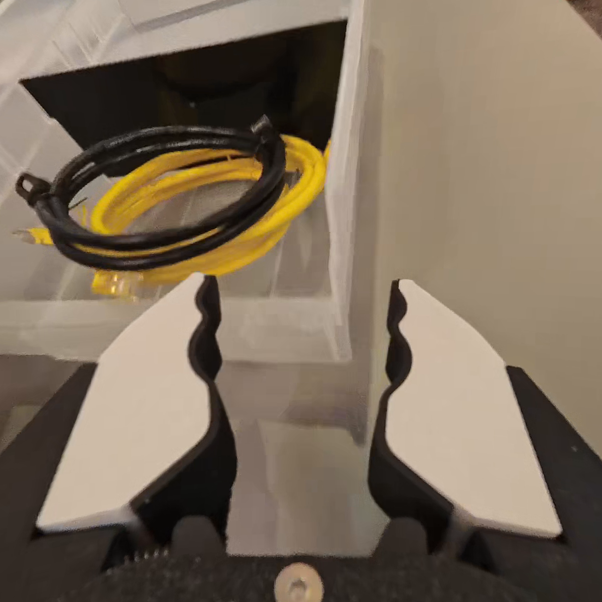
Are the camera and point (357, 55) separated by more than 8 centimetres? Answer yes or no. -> yes
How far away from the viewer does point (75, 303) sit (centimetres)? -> ~17.1 centimetres
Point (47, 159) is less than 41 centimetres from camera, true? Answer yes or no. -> yes
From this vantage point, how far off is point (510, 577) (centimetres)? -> ~5.3 centimetres
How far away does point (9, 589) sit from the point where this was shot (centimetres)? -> ~5.1 centimetres
